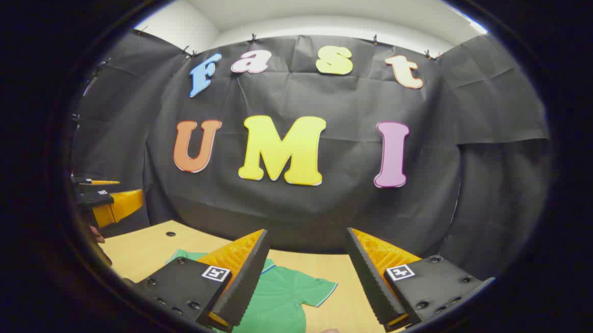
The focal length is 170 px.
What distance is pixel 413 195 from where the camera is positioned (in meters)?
0.58

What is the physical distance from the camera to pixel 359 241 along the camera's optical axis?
11.0 centimetres

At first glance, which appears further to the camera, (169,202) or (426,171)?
(169,202)

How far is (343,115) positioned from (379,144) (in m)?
0.21

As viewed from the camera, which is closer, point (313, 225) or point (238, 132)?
point (313, 225)

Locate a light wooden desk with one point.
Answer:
[137,250]

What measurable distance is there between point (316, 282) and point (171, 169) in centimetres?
89.4

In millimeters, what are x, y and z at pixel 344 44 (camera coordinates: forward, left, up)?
(642, -258, 788)

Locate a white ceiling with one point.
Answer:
(332, 1)

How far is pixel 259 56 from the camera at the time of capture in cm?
70.0

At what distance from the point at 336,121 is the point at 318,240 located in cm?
58.4

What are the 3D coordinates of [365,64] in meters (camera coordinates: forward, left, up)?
(0.627, -0.343, 0.601)

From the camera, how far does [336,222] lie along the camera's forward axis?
625 millimetres

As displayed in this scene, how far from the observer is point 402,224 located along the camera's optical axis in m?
0.59

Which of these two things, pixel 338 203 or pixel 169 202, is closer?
pixel 338 203

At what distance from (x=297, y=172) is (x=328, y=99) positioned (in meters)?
0.38

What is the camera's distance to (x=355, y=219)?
2.031ft

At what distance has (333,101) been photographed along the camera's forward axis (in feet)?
2.13

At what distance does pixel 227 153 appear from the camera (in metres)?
0.69
